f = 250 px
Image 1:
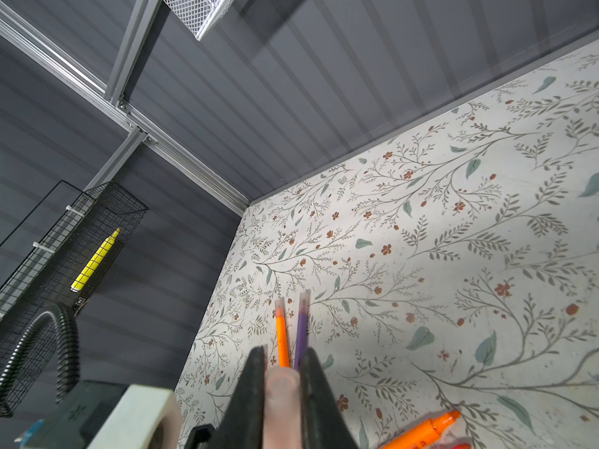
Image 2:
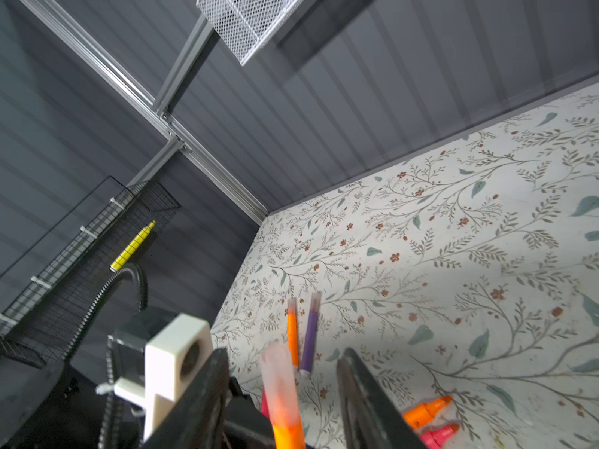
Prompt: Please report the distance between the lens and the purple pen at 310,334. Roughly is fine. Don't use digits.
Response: Forty-three centimetres.

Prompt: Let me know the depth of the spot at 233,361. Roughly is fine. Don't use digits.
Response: Fifty-three centimetres.

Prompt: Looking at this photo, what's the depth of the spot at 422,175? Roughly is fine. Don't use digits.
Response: Fifty centimetres.

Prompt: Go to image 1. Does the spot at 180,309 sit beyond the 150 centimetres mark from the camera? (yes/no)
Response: No.

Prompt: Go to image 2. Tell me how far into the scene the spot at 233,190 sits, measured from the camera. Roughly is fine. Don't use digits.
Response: Eighty-seven centimetres.

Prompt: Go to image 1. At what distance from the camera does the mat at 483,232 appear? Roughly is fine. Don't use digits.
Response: Thirty-one centimetres.

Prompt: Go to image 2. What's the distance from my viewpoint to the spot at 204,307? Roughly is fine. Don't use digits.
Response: Seventy-four centimetres.

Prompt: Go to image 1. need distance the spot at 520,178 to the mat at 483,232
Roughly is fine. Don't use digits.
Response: Eight centimetres.

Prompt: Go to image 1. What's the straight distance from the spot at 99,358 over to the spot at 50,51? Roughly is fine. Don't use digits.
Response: Sixty-eight centimetres.

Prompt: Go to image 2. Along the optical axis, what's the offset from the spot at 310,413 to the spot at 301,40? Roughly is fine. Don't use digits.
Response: Thirteen centimetres.

